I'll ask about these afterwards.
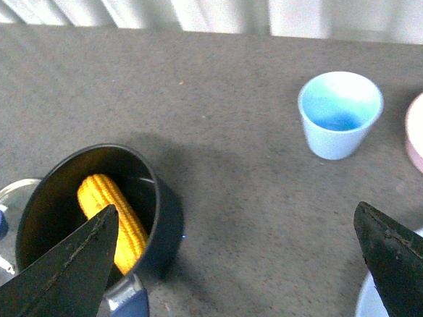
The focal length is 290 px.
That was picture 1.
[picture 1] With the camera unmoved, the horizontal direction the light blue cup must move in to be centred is left.
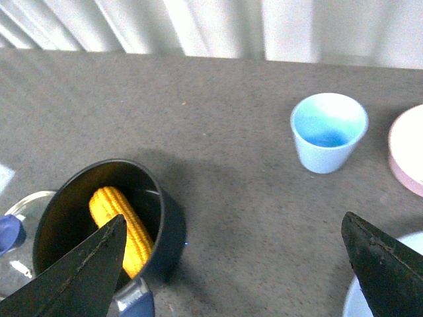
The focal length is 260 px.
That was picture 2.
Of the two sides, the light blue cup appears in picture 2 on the right.
